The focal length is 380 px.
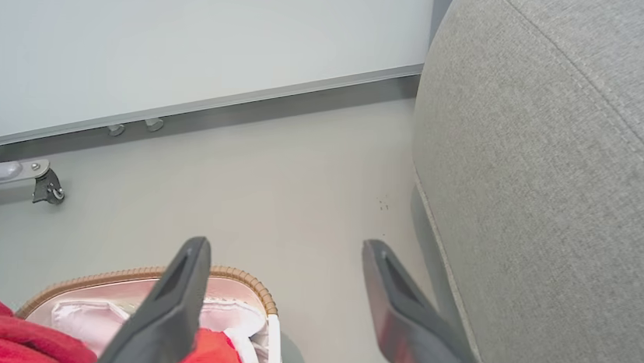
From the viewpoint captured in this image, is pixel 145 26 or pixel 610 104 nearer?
pixel 610 104

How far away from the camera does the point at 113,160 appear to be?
74.1 centimetres

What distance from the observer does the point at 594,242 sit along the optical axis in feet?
0.658

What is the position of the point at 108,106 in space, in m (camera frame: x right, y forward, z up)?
(-0.406, 0.697, 0.145)

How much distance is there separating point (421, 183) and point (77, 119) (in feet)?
2.154

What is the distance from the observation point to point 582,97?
0.762ft

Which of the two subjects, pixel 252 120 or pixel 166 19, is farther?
pixel 252 120

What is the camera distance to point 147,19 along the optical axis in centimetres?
60.0

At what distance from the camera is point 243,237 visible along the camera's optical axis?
22.79 inches

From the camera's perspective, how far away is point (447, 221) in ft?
1.219

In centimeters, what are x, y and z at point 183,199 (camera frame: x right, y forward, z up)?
(-24.2, 64.7, -3.2)

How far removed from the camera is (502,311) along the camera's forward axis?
27.2cm

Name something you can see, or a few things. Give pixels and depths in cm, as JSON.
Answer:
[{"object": "white wall panel", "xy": [124, 33], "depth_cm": 60.8}]

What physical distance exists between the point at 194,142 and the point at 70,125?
250 mm

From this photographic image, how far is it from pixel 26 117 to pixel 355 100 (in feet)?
2.131

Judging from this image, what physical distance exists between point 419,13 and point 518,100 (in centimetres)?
43.5

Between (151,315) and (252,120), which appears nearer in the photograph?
(151,315)

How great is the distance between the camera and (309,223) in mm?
587
